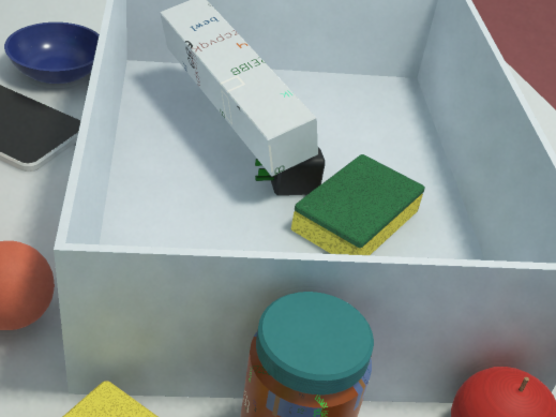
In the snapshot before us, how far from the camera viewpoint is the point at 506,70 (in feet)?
1.933

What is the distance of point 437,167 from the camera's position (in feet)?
2.257

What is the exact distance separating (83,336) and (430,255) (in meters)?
0.280

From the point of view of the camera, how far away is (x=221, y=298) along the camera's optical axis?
422mm

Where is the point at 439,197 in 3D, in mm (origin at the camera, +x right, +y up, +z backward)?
(134, 9, -656)

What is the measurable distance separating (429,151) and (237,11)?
0.727 ft

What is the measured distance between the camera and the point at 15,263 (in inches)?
18.55

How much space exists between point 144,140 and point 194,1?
13.0cm

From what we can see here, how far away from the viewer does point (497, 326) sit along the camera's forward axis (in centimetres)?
45.2

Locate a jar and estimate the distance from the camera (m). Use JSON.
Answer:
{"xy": [303, 389], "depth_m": 0.376}

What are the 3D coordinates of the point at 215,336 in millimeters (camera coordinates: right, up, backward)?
(-35, -72, -442)

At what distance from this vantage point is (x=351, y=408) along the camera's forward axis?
39.5cm

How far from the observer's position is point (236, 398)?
48.1 centimetres

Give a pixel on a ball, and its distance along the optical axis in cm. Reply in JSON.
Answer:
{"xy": [8, 285], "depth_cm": 46.5}

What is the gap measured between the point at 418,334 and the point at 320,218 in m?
0.149

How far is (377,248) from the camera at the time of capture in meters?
0.595
